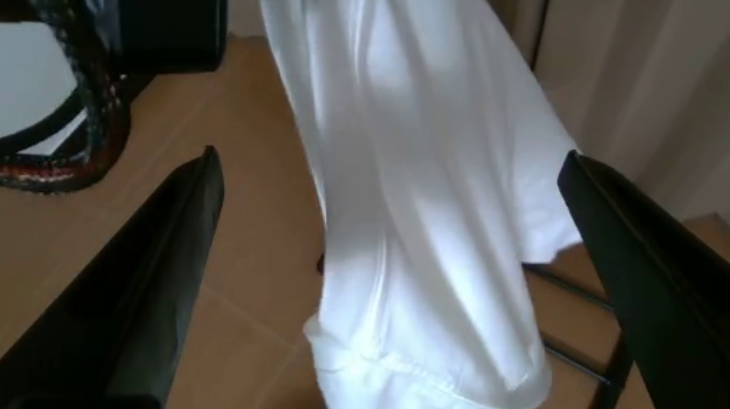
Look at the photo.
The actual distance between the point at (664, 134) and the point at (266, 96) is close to 1.21 metres.
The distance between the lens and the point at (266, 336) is 1.27 metres.
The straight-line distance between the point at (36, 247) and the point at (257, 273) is 0.80 metres.
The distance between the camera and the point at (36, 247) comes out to 1.53 metres.
